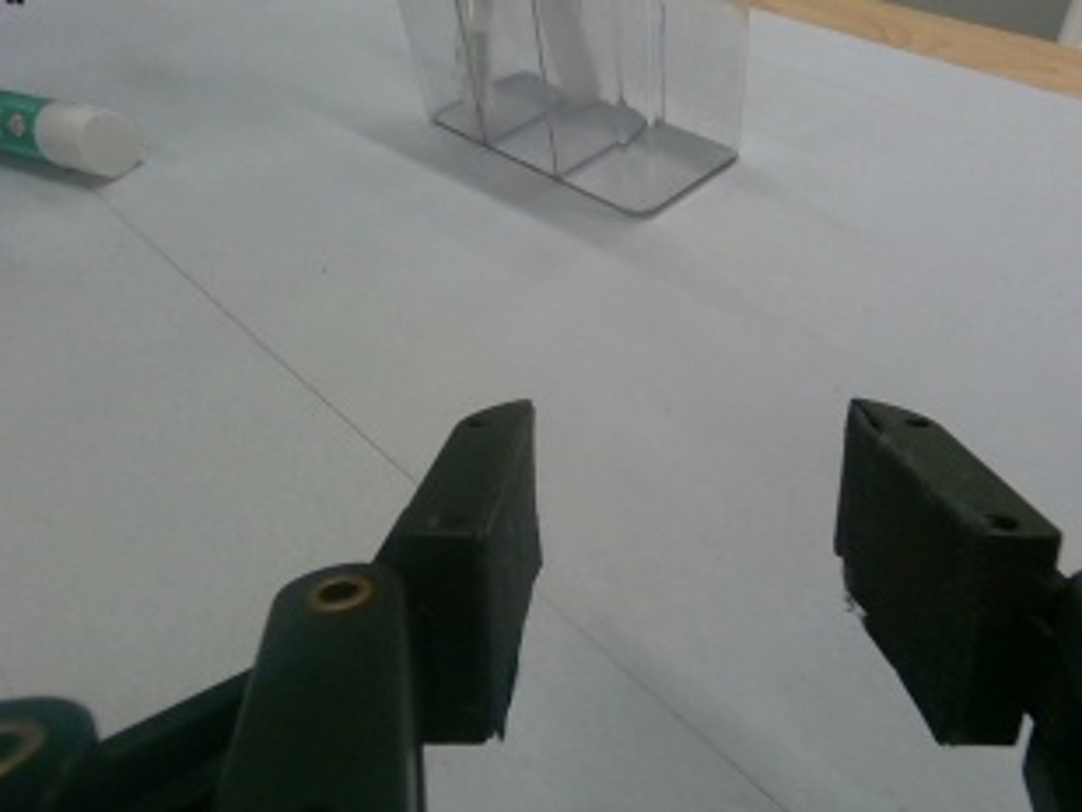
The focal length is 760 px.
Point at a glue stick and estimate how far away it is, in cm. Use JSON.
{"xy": [75, 134], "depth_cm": 28.9}
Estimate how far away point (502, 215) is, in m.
0.273
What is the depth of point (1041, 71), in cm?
37.0
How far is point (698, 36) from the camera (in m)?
0.239
